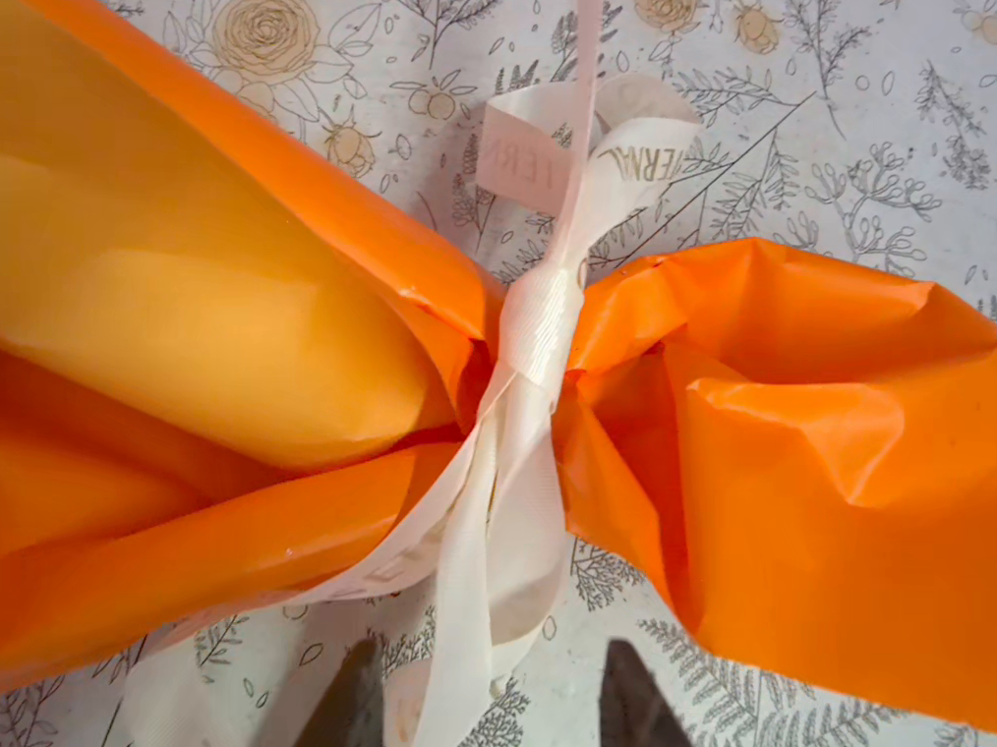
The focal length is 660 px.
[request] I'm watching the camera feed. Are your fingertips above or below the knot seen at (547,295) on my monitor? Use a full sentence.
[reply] In the image, the fingertips are below the knot seen at (547,295).
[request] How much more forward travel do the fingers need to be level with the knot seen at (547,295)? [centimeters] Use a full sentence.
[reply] For the fingertips to be even with the knot seen at (547,295), the arm must advance 7.7 centimeters.
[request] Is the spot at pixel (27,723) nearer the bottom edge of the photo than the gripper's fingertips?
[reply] Yes.
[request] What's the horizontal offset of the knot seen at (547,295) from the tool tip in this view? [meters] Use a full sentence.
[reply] The left-right offset of the knot seen at (547,295) with respect to the end effector is 0.014 meters right.
